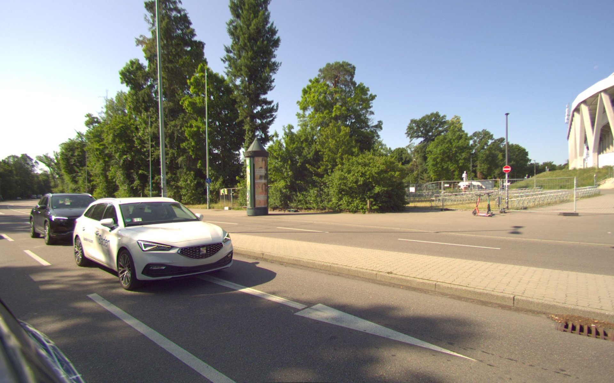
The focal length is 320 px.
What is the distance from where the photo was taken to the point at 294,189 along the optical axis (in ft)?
87.9

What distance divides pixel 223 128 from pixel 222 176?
5616 mm

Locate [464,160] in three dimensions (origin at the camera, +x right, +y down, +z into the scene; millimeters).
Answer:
(35334, -6421, 69549)

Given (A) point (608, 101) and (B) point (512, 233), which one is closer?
(B) point (512, 233)

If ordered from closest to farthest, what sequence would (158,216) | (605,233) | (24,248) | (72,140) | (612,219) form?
(158,216)
(24,248)
(605,233)
(612,219)
(72,140)

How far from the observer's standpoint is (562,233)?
1181 cm

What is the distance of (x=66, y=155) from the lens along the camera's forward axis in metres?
79.9

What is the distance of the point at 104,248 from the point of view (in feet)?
18.2

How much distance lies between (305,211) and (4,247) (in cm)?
1777

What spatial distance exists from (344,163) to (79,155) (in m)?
79.7

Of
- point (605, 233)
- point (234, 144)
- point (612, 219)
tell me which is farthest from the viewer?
point (234, 144)

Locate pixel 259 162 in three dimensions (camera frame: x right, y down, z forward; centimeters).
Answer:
(-291, -189, 2197)

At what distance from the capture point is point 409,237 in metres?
11.2

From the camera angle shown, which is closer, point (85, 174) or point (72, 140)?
point (85, 174)

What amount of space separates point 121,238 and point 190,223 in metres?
1.13

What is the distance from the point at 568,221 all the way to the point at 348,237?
11.2 meters

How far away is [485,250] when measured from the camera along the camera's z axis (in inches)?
333

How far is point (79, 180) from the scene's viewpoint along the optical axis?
7773cm

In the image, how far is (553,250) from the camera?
8546mm

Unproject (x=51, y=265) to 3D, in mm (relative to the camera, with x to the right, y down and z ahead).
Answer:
(-5403, 1578, 6866)

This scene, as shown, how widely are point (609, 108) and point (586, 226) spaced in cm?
7882

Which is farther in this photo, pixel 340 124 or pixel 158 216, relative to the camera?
pixel 340 124

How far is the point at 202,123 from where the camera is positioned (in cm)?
3620
